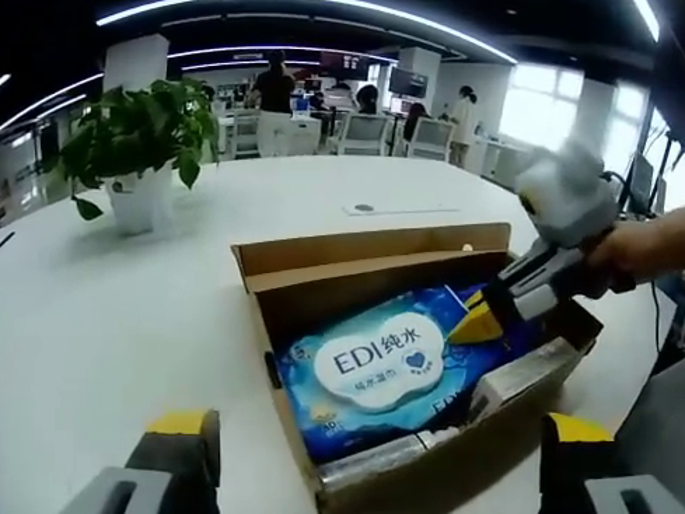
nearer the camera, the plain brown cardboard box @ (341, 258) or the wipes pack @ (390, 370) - The wipes pack
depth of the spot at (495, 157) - 412 cm
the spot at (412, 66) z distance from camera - 504 cm
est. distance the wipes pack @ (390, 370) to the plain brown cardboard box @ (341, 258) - 21 cm
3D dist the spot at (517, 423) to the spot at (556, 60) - 540 cm
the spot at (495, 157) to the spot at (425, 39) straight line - 269 cm
